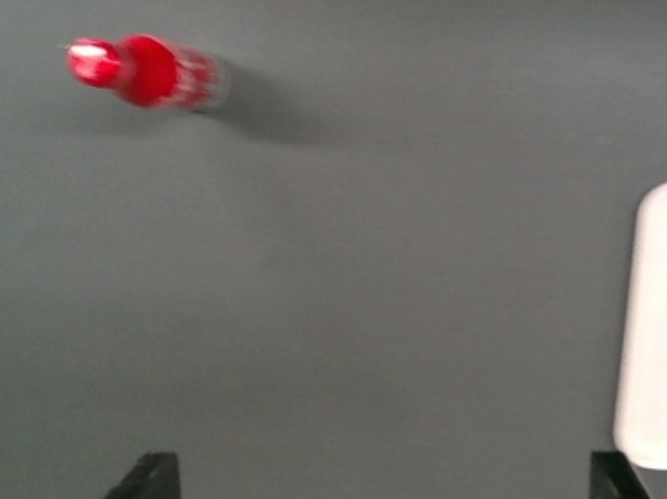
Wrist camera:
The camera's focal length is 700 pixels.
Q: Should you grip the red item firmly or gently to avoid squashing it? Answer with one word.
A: Gently
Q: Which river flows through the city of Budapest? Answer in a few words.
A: The Danube
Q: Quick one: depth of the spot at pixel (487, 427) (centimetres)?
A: 58.7
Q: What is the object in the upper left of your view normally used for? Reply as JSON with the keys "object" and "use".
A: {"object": "bottle", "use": "holding a drink"}
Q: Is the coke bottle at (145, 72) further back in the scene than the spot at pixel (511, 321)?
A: No
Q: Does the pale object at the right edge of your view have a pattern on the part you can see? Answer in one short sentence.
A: No, the part in view is plain, with no visible pattern.
